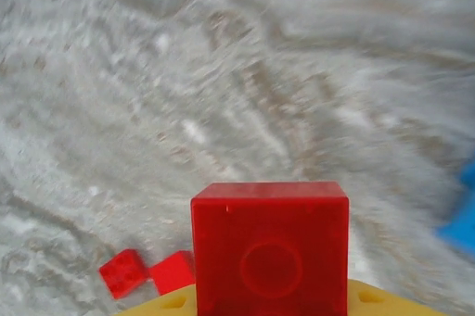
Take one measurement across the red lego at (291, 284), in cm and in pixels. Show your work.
Real size ≈ 2.8 cm
Edges: (197, 284), (346, 284)
Apparent size = 346 − 197 = 149 px
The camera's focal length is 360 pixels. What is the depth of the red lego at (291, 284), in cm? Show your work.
Distance from the camera = focal length × real size ÷ apparent size = 360 × 2.8 ÷ 149 = 6.8 cm
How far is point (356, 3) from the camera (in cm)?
37.6
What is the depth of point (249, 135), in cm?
35.2
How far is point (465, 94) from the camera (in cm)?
33.9
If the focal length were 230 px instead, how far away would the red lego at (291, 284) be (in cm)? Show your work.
Distance from the camera = focal length × real size ÷ apparent size = 230 × 2.8 ÷ 149 = 4.3 cm
